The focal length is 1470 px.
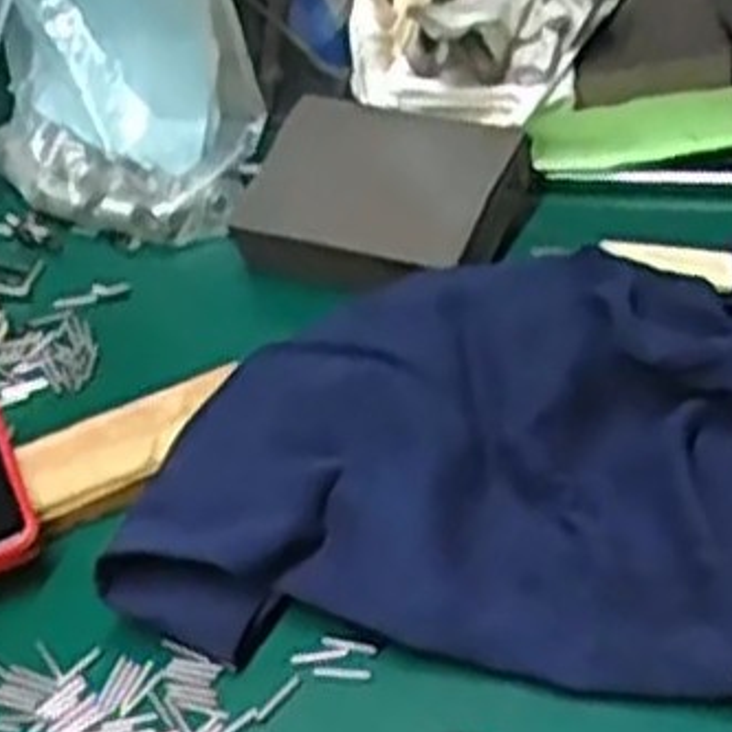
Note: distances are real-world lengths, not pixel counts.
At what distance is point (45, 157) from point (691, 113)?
26.8 centimetres

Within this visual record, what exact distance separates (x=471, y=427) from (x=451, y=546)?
4.6cm

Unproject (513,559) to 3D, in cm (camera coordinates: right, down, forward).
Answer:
(4.5, 5.8, 44.0)

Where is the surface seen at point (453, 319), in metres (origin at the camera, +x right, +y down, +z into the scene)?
(0.029, -0.015, 0.488)

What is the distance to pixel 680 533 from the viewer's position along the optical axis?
0.431 metres

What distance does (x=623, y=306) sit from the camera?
1.553 feet

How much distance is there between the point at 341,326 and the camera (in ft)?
1.610

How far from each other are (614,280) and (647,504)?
8.1 cm

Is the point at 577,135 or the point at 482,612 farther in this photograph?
the point at 577,135

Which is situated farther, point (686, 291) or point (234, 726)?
point (686, 291)

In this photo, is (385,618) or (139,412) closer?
(385,618)

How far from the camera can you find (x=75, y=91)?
0.638 meters

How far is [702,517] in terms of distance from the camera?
1.413 feet

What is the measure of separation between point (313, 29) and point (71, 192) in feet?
0.420

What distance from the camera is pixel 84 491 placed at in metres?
0.493

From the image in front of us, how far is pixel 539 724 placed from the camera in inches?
15.86

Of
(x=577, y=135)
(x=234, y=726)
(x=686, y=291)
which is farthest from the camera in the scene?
(x=577, y=135)

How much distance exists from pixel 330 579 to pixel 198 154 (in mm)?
235

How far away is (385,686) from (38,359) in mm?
212

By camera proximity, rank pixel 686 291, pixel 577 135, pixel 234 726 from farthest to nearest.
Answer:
1. pixel 577 135
2. pixel 686 291
3. pixel 234 726

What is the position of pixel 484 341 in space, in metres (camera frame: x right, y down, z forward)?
(0.040, -0.008, 0.489)

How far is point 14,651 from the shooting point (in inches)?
18.13

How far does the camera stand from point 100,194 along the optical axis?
625 millimetres
